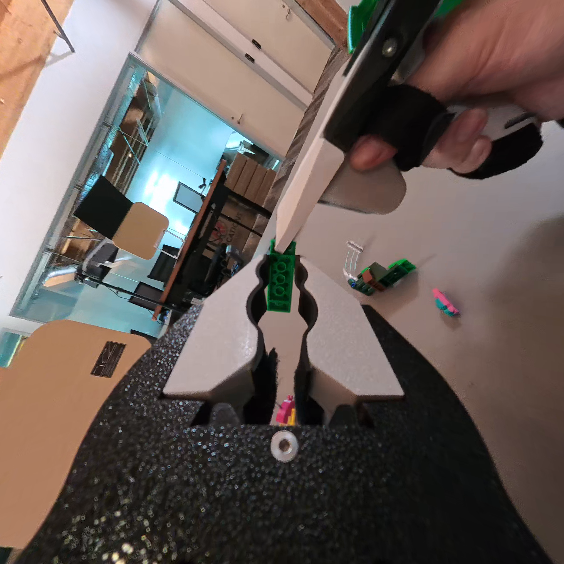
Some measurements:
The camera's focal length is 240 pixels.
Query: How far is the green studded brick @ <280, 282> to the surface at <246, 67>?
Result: Straight line: 4853 mm.
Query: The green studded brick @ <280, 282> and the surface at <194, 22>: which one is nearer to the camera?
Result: The green studded brick @ <280, 282> is the nearer one.
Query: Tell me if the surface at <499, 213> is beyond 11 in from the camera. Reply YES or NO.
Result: NO.
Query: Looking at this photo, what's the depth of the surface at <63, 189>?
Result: About 3031 mm from the camera.
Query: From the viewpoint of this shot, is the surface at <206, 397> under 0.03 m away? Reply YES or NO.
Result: NO.
